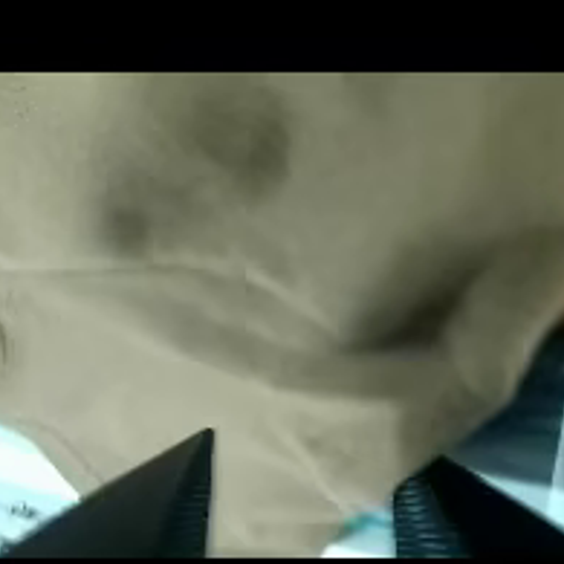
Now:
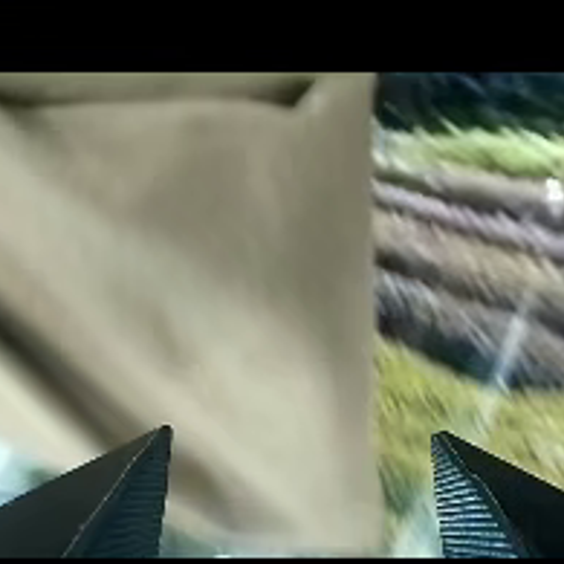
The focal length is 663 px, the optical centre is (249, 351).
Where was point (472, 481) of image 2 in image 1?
on the gripper
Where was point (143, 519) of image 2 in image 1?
on the gripper
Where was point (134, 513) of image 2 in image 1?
on the gripper
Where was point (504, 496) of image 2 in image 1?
on the gripper
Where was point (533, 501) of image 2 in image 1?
on the gripper
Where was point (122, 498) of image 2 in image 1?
on the gripper
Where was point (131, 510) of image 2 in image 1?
on the gripper
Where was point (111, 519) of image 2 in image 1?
on the gripper
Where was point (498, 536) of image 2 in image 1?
on the gripper
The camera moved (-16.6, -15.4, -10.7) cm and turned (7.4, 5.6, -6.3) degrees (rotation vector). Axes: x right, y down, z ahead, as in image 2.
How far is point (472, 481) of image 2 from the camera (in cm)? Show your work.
Match in image 1: it moves with the camera, so can't triangulate
Depth by eye: about 14.0 cm
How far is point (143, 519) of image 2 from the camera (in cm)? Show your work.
Match in image 1: it moves with the camera, so can't triangulate
Depth by eye: about 14.8 cm
